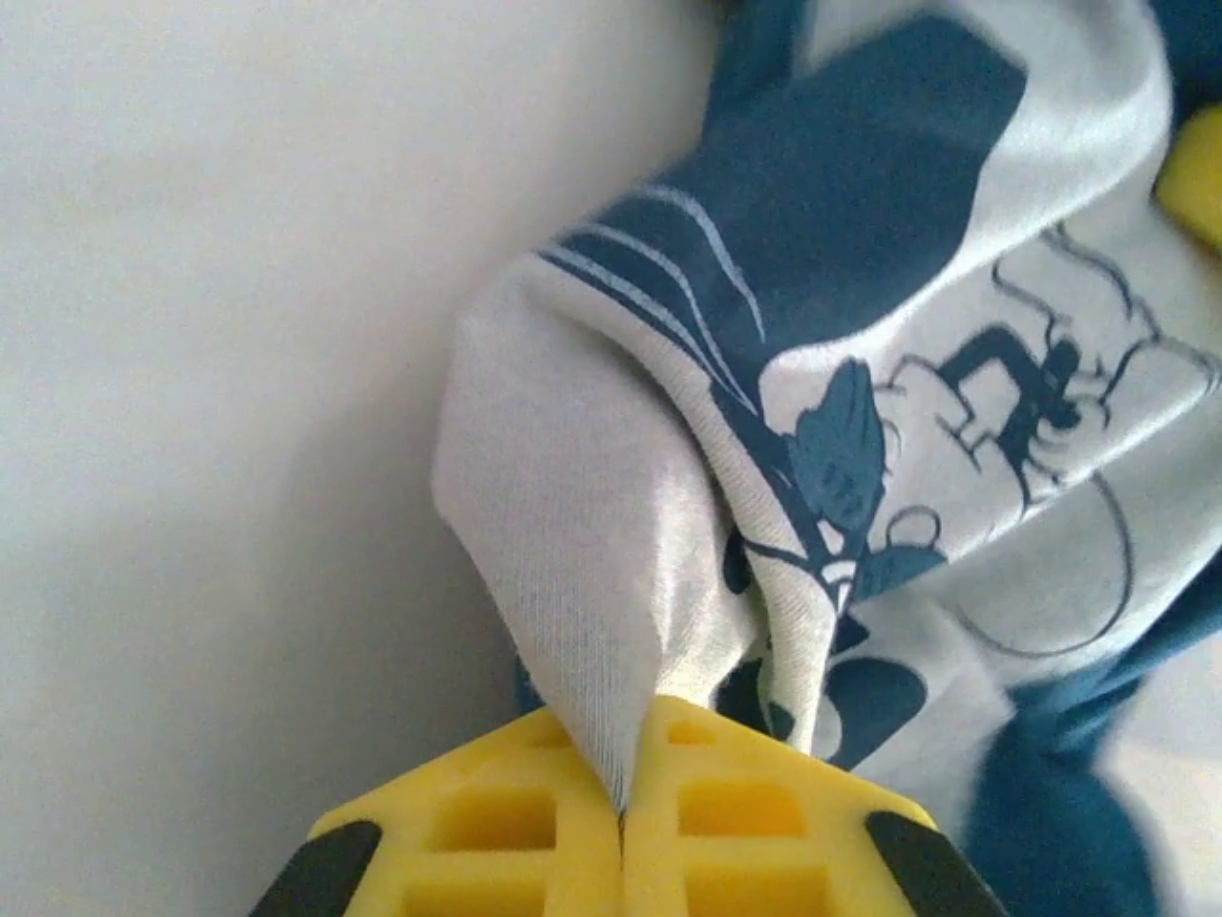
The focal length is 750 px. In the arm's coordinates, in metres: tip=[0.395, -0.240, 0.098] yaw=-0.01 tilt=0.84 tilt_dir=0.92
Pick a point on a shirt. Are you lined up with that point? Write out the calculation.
Shirt: pixel (573, 459)
Spot straight below the gripper: (421, 685)
Gap right in the image: about -0.010 m (measured parallel to the ground, though from here the point appears right of the landing spot)
Gap up in the image: about 0.034 m
Image right, in the arm's axes = (cos(yaw), sin(yaw)) = (cos(-0.01), sin(-0.01)) = (1.000, -0.010)
Image up, in the arm's axes = (-sin(yaw), cos(yaw)) = (0.010, 1.000)
Move = gap right * image right + gap up * image up = -0.010 * (1.000, -0.010) + 0.034 * (0.010, 1.000) = (-0.010, 0.034) m
Goal = tip + move = (0.395, -0.240) + (-0.010, 0.034) = (0.385, -0.206) m
Length of the move = sqrt((-0.010)^2 + 0.034^2) = 0.035 m
Lined up (within 0.02 m)? 0.035 >= 0.02, so no
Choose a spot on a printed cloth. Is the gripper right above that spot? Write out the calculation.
Printed cloth: pixel (592, 631)
Spot straight below the gripper: (421, 685)
Gap right in the image: about -0.012 m (measured parallel to the ground, though from here the point appears right of the landing spot)
Gap up in the image: about 0.014 m
Image right, in the arm's axes = (cos(yaw), sin(yaw)) = (cos(-0.01), sin(-0.01)) = (1.000, -0.010)
Image up, in the arm's axes = (-sin(yaw), cos(yaw)) = (0.010, 1.000)
Move = gap right * image right + gap up * image up = -0.012 * (1.000, -0.010) + 0.014 * (0.010, 1.000) = (-0.012, 0.014) m
Goal = tip + move = (0.395, -0.240) + (-0.012, 0.014) = (0.383, -0.226) m
Length of the move = sqrt((-0.012)^2 + 0.014^2) = 0.018 m
Lined up (within 0.02 m)? 0.018 < 0.02, so yes
